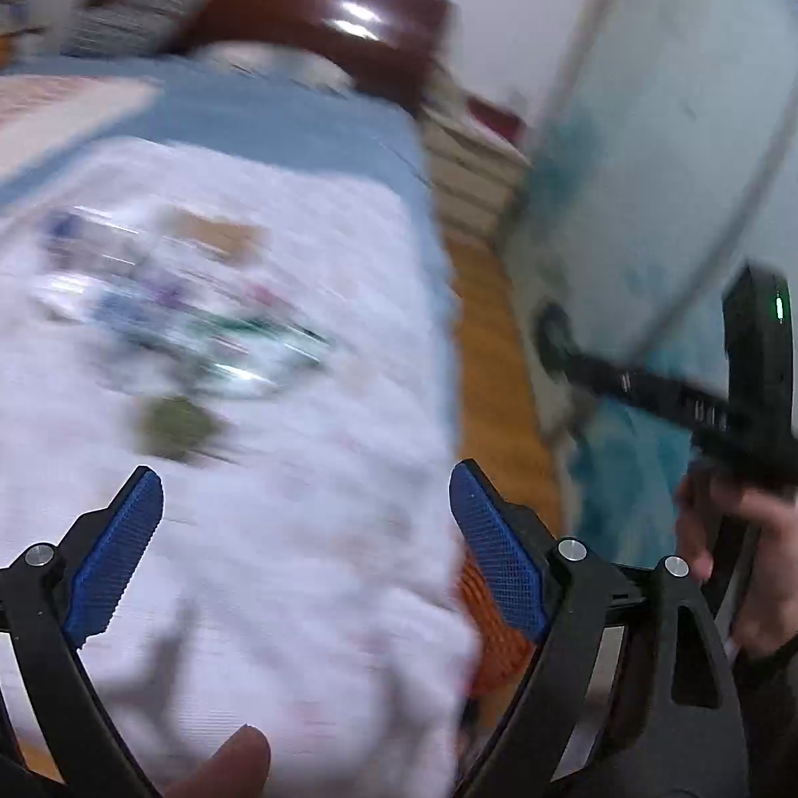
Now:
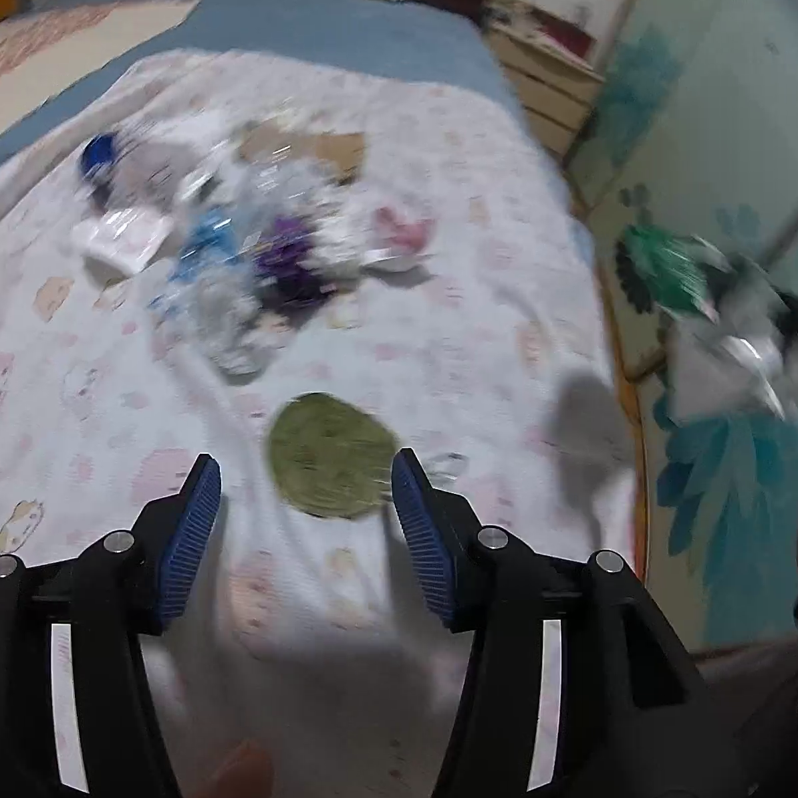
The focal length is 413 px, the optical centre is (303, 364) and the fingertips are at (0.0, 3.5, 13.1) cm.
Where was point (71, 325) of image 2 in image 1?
[31, 350]
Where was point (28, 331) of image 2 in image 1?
[0, 349]
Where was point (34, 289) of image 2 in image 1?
[6, 321]
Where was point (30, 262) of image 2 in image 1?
[4, 300]
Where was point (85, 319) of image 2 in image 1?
[41, 347]
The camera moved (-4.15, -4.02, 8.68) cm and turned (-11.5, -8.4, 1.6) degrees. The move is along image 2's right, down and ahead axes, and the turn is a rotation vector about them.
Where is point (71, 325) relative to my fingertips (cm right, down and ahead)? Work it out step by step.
In image 1: (31, 350)
Lens distortion: too large to triangulate
Depth by eye ≈ 20.1 cm
Right of the camera ≈ -12.8 cm
Down from the camera ≈ -2.1 cm
From the fingertips = (right, down, depth) − fingertips = (-12.8, -2.1, 20.1) − (0.0, 3.5, 13.1) = (-12.8, -5.6, 7.0) cm
Would closing now pinch that exact spot? no
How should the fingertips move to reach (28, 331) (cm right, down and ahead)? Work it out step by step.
In image 1: (0, 349)
Lens distortion: too large to triangulate
Depth by eye ≈ 19.6 cm
Right of the camera ≈ -15.7 cm
Down from the camera ≈ -1.9 cm
From the fingertips = (right, down, depth) − fingertips = (-15.7, -1.9, 19.6) − (0.0, 3.5, 13.1) = (-15.7, -5.4, 6.5) cm
Would closing now pinch that exact spot? no
